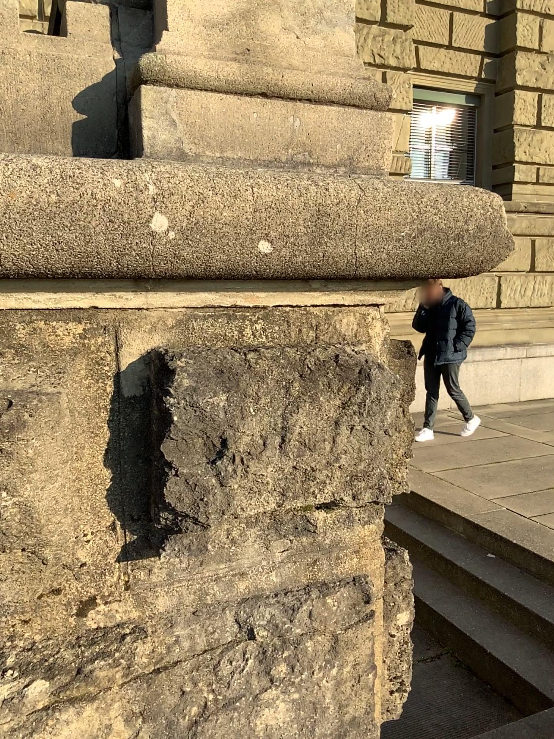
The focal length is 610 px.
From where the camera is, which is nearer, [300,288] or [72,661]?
[72,661]

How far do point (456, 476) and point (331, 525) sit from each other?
4209 millimetres

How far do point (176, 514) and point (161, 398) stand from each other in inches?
6.7

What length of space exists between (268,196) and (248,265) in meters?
0.10

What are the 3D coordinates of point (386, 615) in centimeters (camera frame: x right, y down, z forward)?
(22, 50, 122)

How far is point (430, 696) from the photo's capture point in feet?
10.3

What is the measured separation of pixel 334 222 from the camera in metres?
0.85

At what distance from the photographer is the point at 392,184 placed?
893 millimetres

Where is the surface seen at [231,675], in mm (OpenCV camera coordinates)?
(-72, 506, 988)

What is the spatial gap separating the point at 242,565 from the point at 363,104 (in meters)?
0.79

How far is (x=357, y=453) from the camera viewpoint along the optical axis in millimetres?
973

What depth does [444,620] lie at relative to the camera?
3664 mm

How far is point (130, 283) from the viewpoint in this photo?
2.88ft

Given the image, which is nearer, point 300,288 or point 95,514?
point 95,514

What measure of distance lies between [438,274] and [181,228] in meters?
0.41

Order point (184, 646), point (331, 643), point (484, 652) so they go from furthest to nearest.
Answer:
point (484, 652)
point (331, 643)
point (184, 646)

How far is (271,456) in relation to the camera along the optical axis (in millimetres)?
909

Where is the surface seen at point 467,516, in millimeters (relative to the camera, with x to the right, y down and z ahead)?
(1343, 1089, 4301)

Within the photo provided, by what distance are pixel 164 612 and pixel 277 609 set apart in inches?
7.5

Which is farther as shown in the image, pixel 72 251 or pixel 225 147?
pixel 225 147

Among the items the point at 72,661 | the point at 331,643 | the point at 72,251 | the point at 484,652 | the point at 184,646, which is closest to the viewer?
the point at 72,251

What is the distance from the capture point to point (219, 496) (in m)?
0.89

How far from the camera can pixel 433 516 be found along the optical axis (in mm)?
4562
